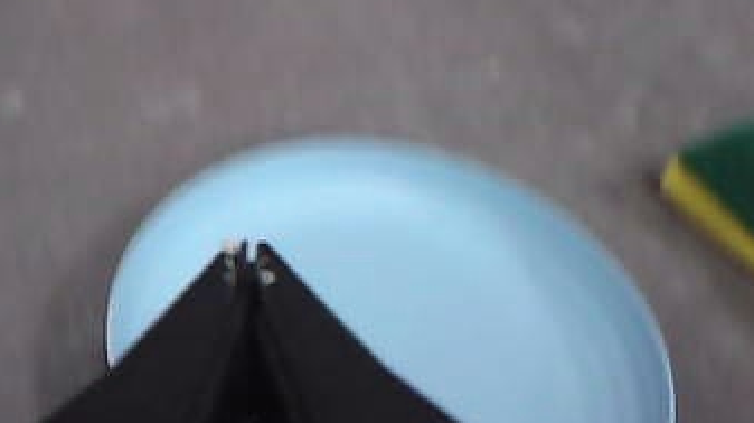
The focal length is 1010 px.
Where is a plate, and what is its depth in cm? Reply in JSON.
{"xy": [482, 294], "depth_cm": 41.5}
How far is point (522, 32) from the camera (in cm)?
59.2
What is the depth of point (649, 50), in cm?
58.8
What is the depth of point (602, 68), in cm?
56.9
